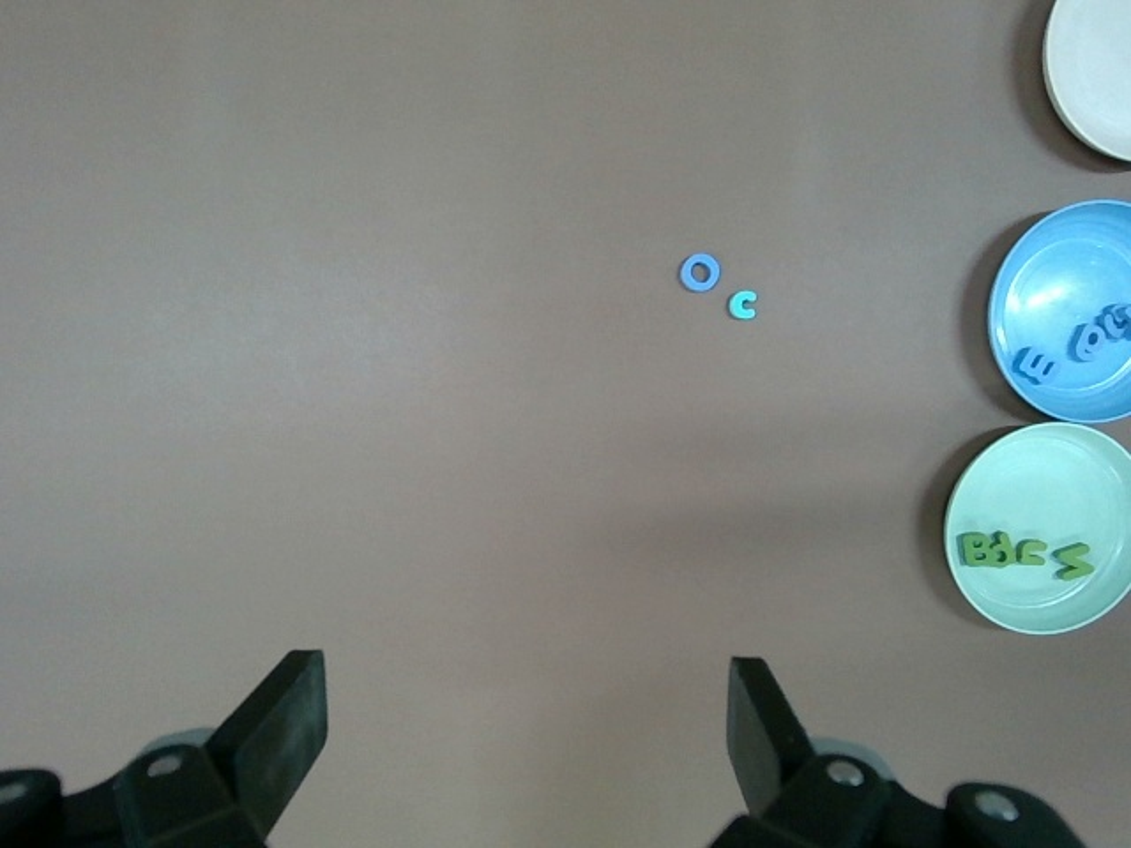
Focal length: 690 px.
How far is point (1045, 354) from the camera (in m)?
0.632
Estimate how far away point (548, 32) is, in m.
0.589
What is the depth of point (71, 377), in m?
0.591
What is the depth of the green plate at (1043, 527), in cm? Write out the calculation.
True size ≈ 19.9 cm
Edge pixels: (1037, 424), (1037, 635)
Apparent size = 635 - 424 = 211 px
Depth = focal length × true size / apparent size = 690 × 19.9 / 211 = 65.1 cm
